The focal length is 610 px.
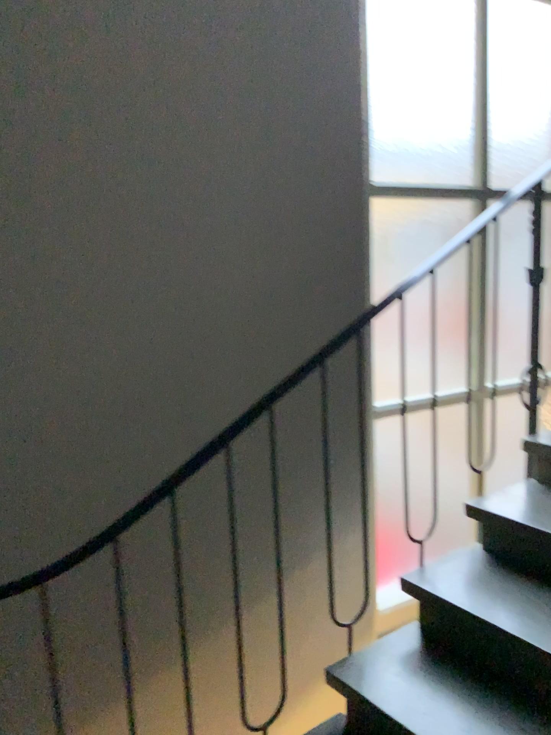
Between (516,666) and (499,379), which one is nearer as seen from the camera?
(516,666)

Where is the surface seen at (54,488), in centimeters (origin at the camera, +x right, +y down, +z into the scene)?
(-58, 34, 162)

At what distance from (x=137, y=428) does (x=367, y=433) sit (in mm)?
883

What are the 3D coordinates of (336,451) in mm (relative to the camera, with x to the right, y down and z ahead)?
(210, 312, 2096)

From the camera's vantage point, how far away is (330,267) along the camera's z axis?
2008 millimetres

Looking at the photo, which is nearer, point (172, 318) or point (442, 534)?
point (172, 318)

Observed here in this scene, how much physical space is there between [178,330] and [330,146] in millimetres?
776

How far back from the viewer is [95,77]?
1.56 meters

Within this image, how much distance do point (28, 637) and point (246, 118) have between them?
61.6 inches

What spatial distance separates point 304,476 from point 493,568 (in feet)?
2.12

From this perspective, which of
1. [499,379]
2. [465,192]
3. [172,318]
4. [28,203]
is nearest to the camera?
[28,203]

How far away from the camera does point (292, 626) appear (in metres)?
2.09

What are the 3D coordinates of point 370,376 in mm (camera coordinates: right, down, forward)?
(367, 64, 2352)

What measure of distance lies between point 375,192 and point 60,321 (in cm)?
136

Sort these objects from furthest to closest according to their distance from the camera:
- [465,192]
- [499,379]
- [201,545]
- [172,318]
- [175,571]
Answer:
[499,379]
[465,192]
[201,545]
[172,318]
[175,571]

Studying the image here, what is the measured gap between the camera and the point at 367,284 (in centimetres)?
227

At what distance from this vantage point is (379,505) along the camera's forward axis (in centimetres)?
258

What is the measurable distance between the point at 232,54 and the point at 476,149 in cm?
130

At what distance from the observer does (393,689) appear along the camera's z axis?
158 centimetres

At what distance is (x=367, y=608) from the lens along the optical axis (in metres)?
2.15

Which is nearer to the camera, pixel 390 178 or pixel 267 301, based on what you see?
pixel 267 301

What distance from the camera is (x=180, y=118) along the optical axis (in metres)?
1.69

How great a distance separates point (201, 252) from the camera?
176 centimetres
